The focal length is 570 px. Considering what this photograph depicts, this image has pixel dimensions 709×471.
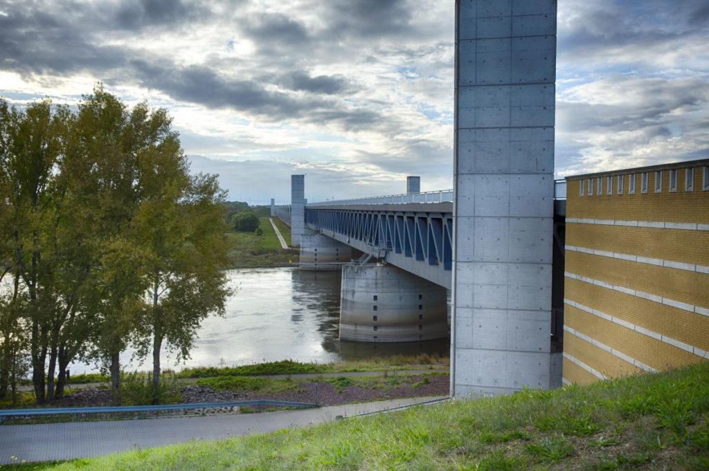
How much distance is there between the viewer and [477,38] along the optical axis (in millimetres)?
17672

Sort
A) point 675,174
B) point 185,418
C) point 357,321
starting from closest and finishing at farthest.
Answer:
point 675,174, point 185,418, point 357,321

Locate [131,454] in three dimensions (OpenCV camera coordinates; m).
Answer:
(-4.50, 4.42, 11.48)

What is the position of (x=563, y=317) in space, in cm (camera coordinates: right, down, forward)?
(631, 248, 1717)

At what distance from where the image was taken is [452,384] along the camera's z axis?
18.5 meters

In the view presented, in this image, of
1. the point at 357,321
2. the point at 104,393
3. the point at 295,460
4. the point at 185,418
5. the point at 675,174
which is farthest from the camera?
the point at 357,321

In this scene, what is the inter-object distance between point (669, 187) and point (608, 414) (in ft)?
20.8

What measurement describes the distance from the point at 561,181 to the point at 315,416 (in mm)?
10220

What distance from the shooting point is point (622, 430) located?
6684 millimetres

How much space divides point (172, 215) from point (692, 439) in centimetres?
1627

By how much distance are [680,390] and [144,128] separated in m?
18.3

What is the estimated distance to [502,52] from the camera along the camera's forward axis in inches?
690

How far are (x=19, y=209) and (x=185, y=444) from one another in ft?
33.3

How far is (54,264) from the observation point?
710 inches

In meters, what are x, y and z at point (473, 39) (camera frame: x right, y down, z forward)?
(3.70, -6.08, 17.67)

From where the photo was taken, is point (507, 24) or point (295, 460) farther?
point (507, 24)

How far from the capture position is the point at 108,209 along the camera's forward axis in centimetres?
1828

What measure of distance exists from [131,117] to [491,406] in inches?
642

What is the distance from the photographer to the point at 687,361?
1084 cm

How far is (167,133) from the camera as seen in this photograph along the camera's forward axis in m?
21.2

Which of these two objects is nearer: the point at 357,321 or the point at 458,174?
the point at 458,174

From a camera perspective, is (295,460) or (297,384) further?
(297,384)

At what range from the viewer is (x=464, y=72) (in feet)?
58.2
